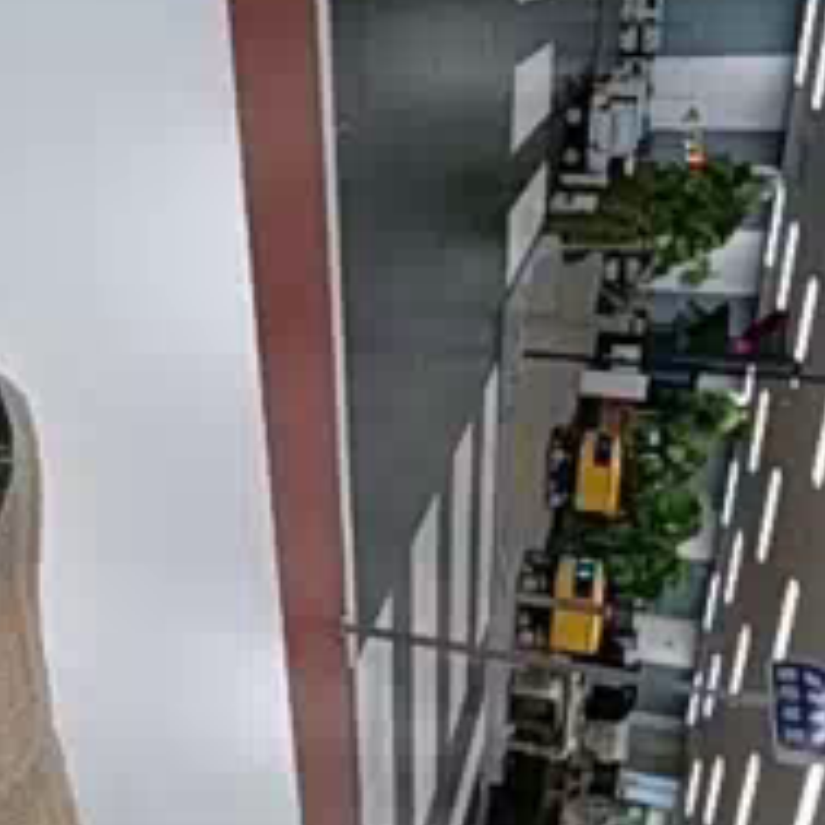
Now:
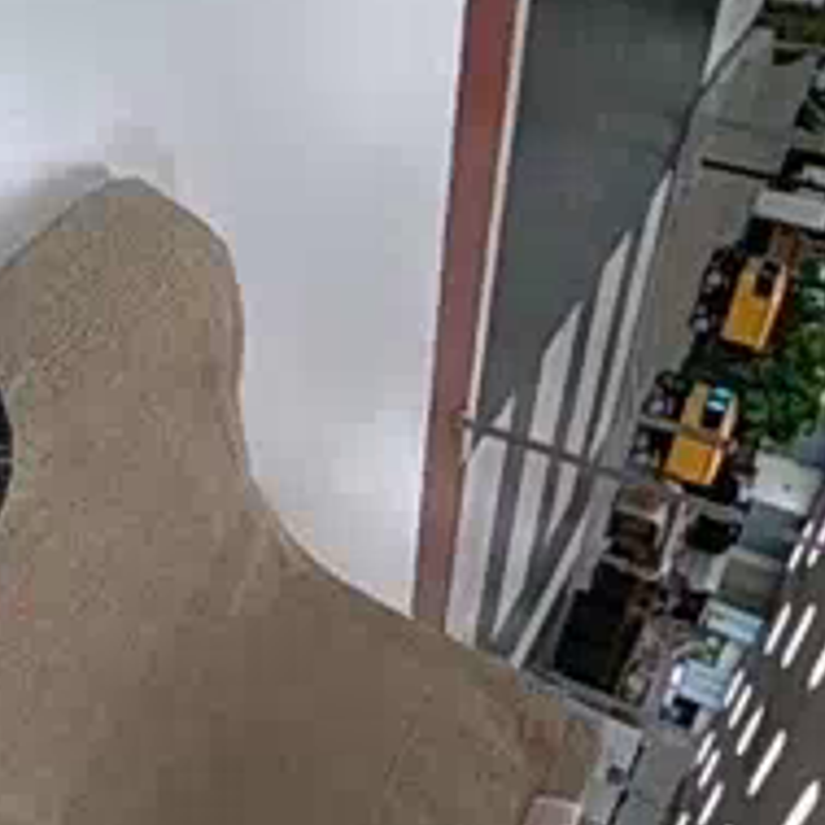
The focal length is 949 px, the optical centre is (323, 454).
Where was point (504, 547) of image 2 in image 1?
[408, 752]
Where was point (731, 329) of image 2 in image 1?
[582, 500]
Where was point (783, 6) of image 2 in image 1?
[562, 215]
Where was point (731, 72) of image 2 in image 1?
[529, 273]
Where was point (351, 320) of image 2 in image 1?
[186, 518]
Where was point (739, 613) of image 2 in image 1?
[653, 778]
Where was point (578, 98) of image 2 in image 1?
[399, 311]
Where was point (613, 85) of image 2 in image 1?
[428, 296]
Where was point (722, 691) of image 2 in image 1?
out of view
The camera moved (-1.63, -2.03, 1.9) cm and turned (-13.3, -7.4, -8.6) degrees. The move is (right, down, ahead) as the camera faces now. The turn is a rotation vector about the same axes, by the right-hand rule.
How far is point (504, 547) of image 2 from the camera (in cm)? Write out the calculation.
In image 1: (408, 752)
Lens distortion: small
Corrected for the turn = (408, 752) rotated by (13.3, 7.4, 8.6) degrees = (499, 544)
Disparity in x = 499 - 504 = -5 px, too small to triangulate
Depth by eye ≈ 541.4 cm
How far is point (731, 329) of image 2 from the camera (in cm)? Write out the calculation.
In image 1: (582, 500)
Lens distortion: small
Corrected for the turn = (582, 500) rotated by (13.3, 7.4, 8.6) degrees = (730, 326)
Disparity in y = 326 - 329 = -3 px, too small to triangulate
Depth by eye ≈ 931.3 cm
